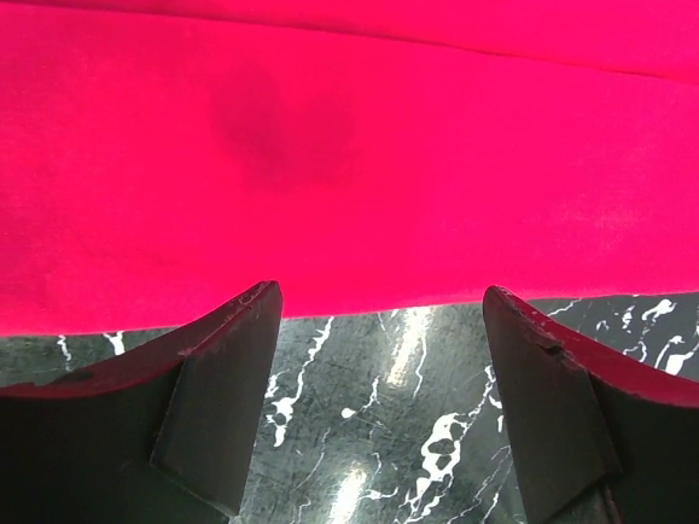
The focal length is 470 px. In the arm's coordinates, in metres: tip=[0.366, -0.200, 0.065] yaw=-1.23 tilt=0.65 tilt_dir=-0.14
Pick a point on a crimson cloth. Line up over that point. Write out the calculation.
Crimson cloth: at (368, 128)
Spot straight below the gripper: (343, 251)
Error right in the picture ≈ 0.011 m
Error up in the picture ≈ 0.049 m
Picture right, in the arm's axes = (cos(yaw), sin(yaw)) = (cos(-1.23), sin(-1.23)) = (0.334, -0.942)
Picture up, in the arm's axes = (-sin(yaw), cos(yaw)) = (0.942, 0.334)
Move = error right × picture right + error up × picture up = 0.011 × (0.334, -0.942) + 0.049 × (0.942, 0.334) = (0.050, 0.006) m
New position = tip + move = (0.366, -0.200) + (0.050, 0.006) = (0.416, -0.194) m
Distance to move = √(0.050² + 0.006²) = 0.050 m
Lined up before the move (within 0.02 m)? 0.050 ≥ 0.02, so no
